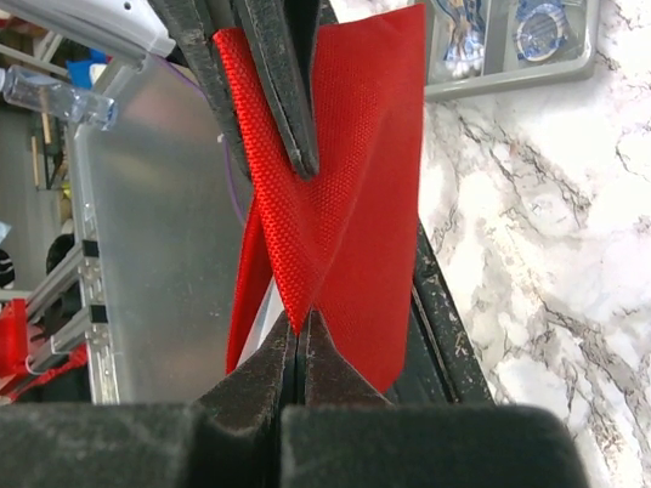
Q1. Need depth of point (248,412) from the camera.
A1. 7.1 cm

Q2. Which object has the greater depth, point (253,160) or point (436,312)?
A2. Point (436,312)

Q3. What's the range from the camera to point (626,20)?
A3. 32.1 cm

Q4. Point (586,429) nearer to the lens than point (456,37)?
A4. Yes

